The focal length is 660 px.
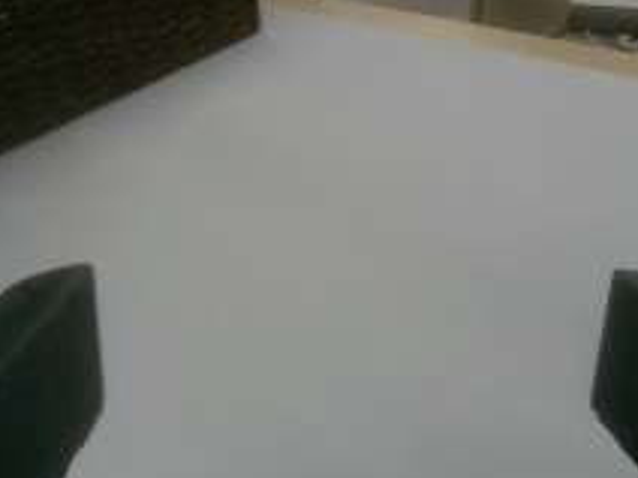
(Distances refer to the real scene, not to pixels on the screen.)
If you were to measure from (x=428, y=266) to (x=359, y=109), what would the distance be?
0.173m

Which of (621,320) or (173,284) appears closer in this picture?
(621,320)

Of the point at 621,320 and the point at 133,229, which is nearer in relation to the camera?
the point at 621,320

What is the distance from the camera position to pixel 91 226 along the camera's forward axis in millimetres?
361

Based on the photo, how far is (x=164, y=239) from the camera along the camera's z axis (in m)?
0.348

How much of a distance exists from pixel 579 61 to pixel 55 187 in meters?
0.416

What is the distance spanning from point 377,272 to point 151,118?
23.6 centimetres

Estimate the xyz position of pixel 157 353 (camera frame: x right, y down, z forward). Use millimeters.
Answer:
(-70, 50, 281)

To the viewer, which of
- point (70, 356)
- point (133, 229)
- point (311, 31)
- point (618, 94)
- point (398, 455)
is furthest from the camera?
point (311, 31)

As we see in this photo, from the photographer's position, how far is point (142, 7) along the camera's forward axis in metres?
0.485

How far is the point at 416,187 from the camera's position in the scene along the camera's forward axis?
1.221ft

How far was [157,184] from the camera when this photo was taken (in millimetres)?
394

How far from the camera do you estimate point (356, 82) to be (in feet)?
1.608

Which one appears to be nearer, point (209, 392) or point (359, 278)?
point (209, 392)

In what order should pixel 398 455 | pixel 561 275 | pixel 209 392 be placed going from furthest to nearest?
pixel 561 275, pixel 209 392, pixel 398 455

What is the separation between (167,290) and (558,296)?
18.1 cm

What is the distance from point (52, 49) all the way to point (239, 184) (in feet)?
0.570

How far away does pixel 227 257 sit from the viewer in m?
0.332

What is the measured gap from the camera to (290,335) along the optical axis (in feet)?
0.934

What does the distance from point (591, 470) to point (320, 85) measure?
0.342 m

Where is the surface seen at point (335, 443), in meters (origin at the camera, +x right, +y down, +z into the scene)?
(0.006, 0.075, 0.239)

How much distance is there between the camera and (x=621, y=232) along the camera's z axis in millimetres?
329

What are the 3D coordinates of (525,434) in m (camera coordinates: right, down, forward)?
(0.074, 0.071, 0.238)
